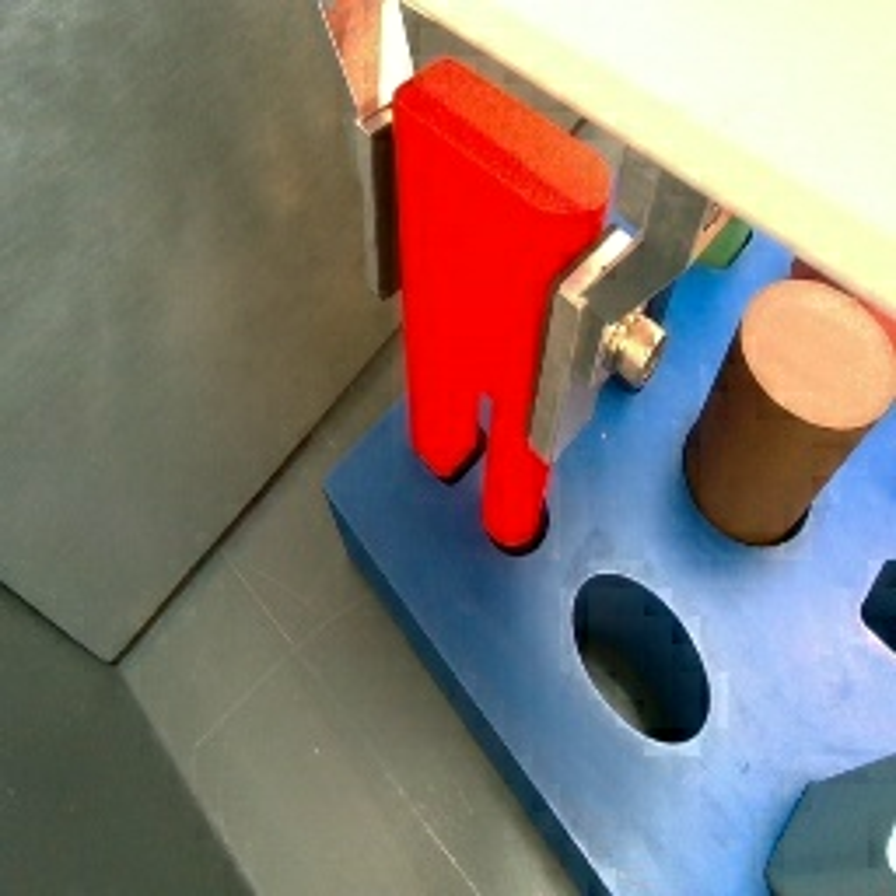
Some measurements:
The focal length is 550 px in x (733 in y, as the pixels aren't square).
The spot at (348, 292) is 2.8 cm above the work surface.
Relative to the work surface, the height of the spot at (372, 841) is 0.0 cm.
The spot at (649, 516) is 5.0 cm above the work surface.
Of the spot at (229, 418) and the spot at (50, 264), the spot at (50, 264) is higher.
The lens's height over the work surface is 22.2 cm.
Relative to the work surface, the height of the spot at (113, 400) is 5.3 cm.
